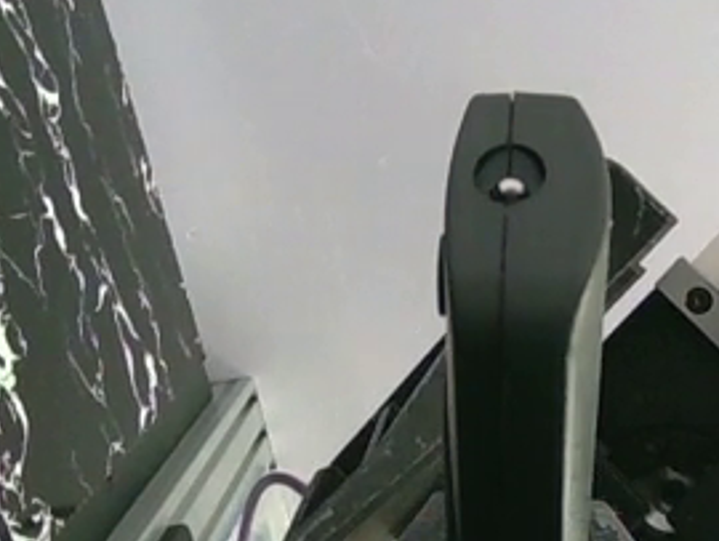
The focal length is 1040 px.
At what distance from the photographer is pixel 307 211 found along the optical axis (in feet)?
2.547

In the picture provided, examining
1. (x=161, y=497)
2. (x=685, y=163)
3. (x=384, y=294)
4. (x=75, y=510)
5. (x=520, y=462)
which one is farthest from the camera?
(x=384, y=294)

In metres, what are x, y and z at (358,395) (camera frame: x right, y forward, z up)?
(0.000, 0.818, -0.099)

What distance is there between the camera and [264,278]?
796 millimetres

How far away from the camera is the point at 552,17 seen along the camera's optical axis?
71.6 centimetres

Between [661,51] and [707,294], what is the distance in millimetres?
526

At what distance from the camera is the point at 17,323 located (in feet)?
1.660

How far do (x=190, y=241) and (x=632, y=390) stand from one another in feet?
1.939

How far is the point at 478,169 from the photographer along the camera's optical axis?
3.38 inches

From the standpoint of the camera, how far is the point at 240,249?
79.1cm

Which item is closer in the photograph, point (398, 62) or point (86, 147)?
point (86, 147)

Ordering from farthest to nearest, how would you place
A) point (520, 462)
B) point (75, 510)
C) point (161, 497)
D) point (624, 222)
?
point (161, 497) > point (75, 510) > point (624, 222) > point (520, 462)

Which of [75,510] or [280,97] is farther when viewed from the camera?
[280,97]

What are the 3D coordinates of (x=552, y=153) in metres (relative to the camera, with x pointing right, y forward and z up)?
(0.016, 0.085, 0.010)

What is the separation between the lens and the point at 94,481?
54.8cm

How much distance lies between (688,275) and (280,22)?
1.829 ft

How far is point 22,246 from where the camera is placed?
0.527 m

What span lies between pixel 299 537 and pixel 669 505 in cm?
8.8

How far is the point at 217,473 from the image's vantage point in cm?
71.1

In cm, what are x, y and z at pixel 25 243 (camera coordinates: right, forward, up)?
(-15.7, 53.1, 1.1)

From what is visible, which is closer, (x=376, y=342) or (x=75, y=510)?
(x=75, y=510)

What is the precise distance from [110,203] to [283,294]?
190mm

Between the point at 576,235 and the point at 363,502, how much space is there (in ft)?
0.380
